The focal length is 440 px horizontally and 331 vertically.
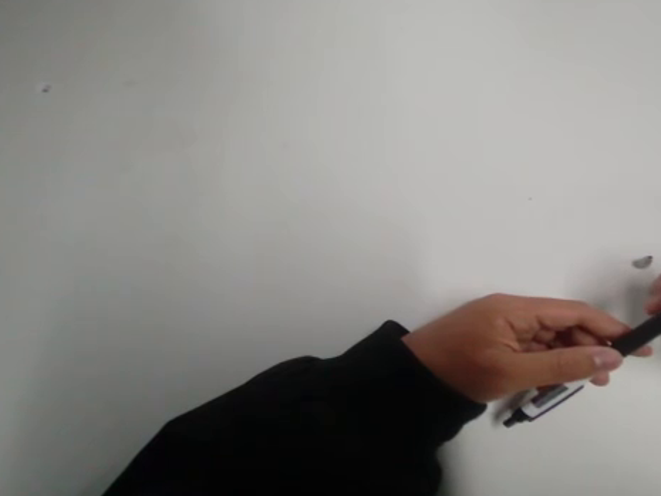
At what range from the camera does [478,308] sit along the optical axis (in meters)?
0.234

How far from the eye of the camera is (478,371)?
21.1cm

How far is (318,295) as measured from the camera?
0.349 meters

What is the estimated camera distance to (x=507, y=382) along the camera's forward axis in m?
0.207

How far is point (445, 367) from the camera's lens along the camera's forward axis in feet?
0.720

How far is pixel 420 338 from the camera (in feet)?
0.783

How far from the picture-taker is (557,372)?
200 mm
